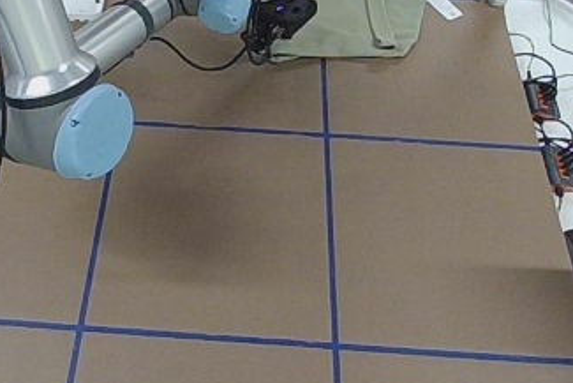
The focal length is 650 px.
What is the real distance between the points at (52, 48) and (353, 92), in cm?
73.9
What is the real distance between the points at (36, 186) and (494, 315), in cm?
79.7
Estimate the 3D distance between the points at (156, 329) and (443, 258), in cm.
49.2
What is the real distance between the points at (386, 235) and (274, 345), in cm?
27.9
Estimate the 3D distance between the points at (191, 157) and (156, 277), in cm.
24.4
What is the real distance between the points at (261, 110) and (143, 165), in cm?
25.8
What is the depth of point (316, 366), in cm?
98.8
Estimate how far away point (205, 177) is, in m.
1.183
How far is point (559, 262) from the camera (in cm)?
108.9
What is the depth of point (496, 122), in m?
1.253
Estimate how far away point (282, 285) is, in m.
1.063
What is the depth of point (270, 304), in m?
1.047
